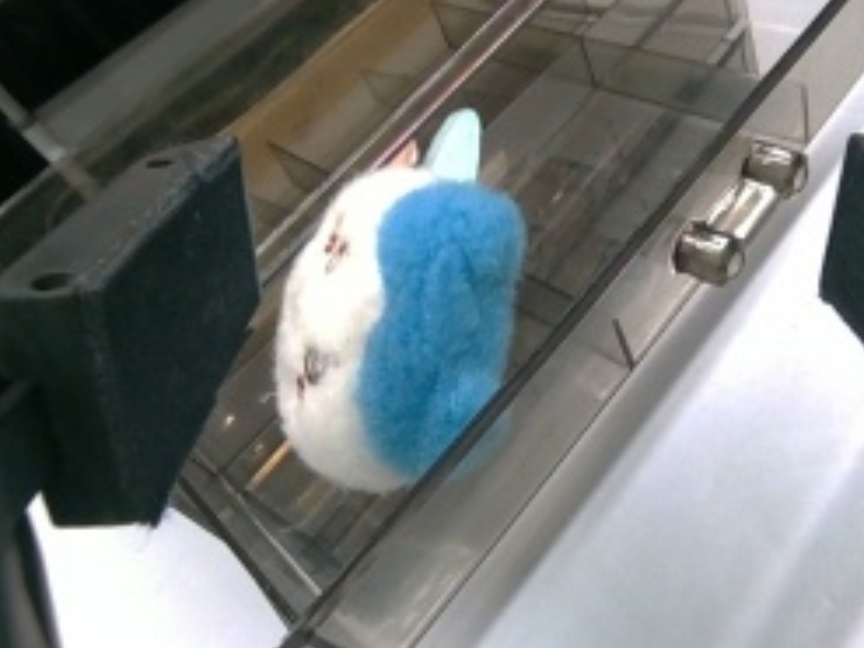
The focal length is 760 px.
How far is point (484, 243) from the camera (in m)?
0.137
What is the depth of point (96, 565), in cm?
25.6
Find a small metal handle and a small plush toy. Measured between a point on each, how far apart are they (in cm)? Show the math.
Small metal handle: pixel (718, 236), depth ≈ 14.6 cm
Small plush toy: pixel (397, 299), depth ≈ 13.4 cm
Gap across the image ≈ 6.1 cm
Depth gap = 14.6 - 13.4 = 1.2 cm
Total distance = sqrt(gap across the image^2 + depth gap^2) = sqrt(6.1^2 + 1.2^2) = 6.2 cm
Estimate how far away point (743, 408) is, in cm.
21.1
